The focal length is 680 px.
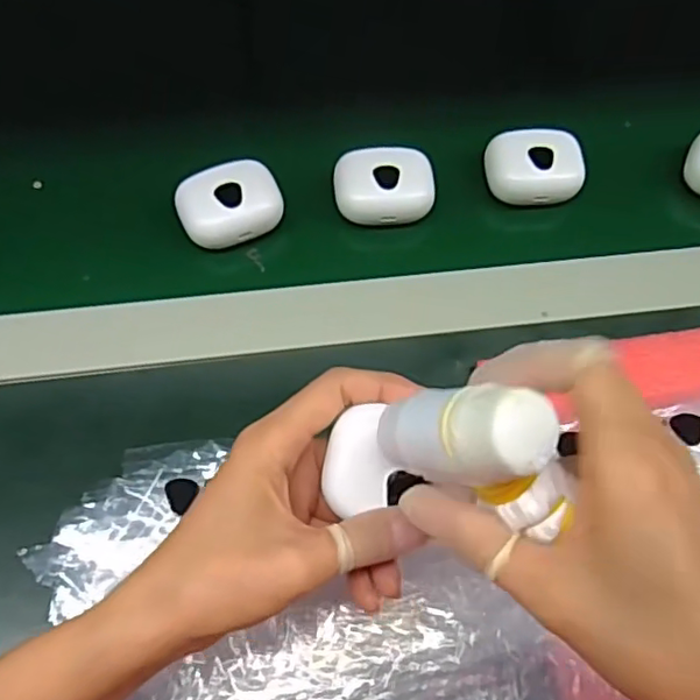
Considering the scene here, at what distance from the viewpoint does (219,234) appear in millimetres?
399

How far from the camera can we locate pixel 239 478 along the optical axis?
23.3 centimetres

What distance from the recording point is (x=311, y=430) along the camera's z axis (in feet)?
0.807

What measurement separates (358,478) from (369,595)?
0.044 m

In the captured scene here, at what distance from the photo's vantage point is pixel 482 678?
0.301 meters

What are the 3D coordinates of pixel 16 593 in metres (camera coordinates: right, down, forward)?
(-0.156, 0.114, 0.317)

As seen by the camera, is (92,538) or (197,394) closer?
(92,538)

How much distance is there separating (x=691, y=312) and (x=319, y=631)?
0.882 feet

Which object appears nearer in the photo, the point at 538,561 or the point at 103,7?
the point at 538,561

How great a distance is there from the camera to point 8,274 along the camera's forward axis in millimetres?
718

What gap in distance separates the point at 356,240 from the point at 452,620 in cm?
24.0

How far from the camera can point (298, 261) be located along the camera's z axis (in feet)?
1.385

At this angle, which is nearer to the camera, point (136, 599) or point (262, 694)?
point (136, 599)

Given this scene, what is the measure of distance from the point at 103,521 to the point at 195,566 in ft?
0.421

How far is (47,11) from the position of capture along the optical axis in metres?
0.642

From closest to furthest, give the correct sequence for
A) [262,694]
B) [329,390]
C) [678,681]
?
[678,681], [329,390], [262,694]

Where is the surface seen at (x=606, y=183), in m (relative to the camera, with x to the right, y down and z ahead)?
(0.177, -0.114, 0.471)

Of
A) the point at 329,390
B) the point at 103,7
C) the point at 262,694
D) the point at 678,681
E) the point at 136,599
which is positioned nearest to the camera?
the point at 678,681

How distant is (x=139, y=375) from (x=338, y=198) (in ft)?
0.512

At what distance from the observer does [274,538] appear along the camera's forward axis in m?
0.222

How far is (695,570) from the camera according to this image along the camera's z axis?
17.6 cm

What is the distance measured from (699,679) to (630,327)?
0.237 metres

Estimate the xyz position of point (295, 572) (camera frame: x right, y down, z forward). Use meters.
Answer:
(-0.018, 0.071, 0.215)
